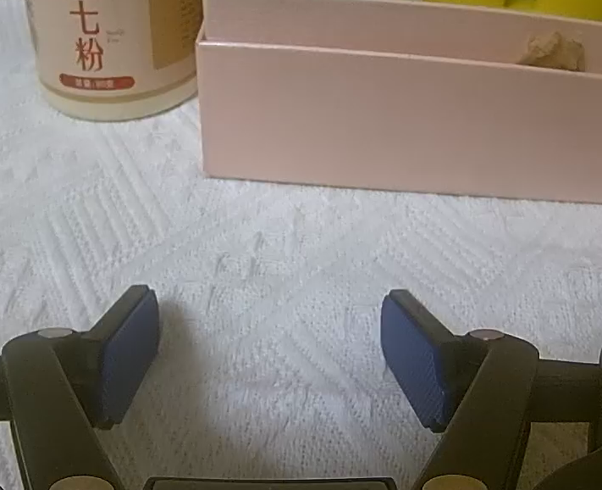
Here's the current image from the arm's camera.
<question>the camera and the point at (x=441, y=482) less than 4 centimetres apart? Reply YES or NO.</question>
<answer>NO.</answer>
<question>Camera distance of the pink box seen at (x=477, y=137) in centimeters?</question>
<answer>It's roughly 19.8 centimetres from the lens.</answer>
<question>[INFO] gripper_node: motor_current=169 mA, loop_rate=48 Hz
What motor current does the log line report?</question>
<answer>The log line reports a motor current of 169 mA.</answer>
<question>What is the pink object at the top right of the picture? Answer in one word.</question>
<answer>Box</answer>
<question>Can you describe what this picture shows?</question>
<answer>A gripper with two blue-padded fingers is open over a white patterned cloth, with a pink box and a labelled container in front of it.</answer>
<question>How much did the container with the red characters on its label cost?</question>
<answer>I can't tell its price from the photo.</answer>
